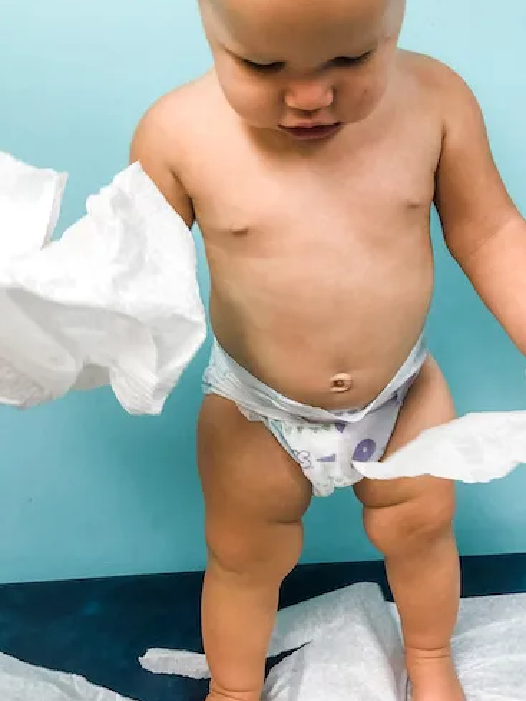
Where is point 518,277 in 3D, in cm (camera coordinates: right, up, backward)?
(18, 5, -71)

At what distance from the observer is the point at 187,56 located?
2.80 feet

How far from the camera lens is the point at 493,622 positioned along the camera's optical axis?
36.7 inches

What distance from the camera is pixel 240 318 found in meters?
0.70

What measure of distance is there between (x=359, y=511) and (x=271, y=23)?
613 millimetres

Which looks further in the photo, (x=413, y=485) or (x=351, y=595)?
(x=351, y=595)

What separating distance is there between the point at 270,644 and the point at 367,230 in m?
0.44

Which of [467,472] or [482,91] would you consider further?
[482,91]

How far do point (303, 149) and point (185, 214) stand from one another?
0.10 meters

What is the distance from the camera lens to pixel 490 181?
70 cm

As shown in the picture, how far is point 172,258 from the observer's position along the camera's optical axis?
57cm

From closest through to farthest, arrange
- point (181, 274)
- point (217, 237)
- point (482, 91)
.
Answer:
point (181, 274), point (217, 237), point (482, 91)

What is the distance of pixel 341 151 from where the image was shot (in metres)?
0.65

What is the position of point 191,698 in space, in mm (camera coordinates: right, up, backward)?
(-62, -301, -893)

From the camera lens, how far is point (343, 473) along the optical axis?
73 cm

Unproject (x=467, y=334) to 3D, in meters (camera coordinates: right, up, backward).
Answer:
(0.19, 0.01, -0.96)

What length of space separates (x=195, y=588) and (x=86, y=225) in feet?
1.77

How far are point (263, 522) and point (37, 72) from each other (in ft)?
1.36

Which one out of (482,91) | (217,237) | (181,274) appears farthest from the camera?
(482,91)

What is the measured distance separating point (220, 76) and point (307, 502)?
34 cm

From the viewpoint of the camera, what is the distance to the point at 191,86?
678 millimetres

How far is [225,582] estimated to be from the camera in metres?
0.80

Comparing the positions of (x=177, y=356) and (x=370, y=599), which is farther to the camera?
(x=370, y=599)
